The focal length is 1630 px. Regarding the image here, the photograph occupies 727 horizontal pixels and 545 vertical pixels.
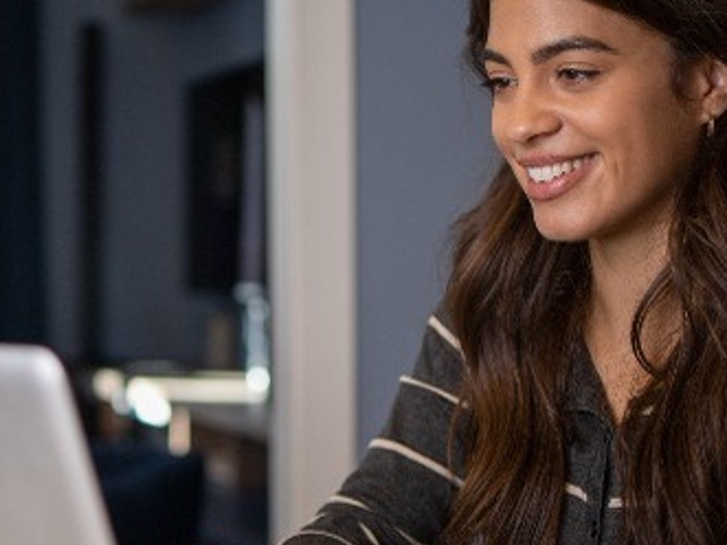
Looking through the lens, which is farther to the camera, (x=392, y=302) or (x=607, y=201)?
(x=392, y=302)

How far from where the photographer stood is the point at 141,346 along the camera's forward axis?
579cm

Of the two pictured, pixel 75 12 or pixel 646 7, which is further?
pixel 75 12

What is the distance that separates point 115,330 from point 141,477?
3461 millimetres

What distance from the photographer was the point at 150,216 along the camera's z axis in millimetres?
5783

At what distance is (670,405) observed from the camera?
47.5 inches

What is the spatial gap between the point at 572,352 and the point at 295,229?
136 cm

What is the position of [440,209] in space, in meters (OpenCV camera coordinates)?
(0.13, -0.10, 2.69)

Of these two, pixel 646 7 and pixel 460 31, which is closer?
pixel 646 7

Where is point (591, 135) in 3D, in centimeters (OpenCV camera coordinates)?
(17, -10, 127)

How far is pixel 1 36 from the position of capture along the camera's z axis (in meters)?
5.41

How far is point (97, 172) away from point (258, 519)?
2.05 m

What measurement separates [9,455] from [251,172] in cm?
412

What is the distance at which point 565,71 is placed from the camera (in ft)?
4.21

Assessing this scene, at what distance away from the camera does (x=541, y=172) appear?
1.30 m

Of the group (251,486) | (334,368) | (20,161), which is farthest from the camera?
(20,161)

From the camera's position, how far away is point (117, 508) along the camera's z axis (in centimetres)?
225

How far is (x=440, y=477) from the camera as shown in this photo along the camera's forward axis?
1337mm

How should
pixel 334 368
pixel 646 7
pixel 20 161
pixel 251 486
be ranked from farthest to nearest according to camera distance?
pixel 20 161 → pixel 251 486 → pixel 334 368 → pixel 646 7

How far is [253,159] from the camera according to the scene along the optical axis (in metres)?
4.72

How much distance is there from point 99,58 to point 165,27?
0.33 m

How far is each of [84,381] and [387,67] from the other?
9.25 ft

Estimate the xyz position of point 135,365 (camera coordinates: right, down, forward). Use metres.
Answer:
(-0.72, 0.29, 5.09)
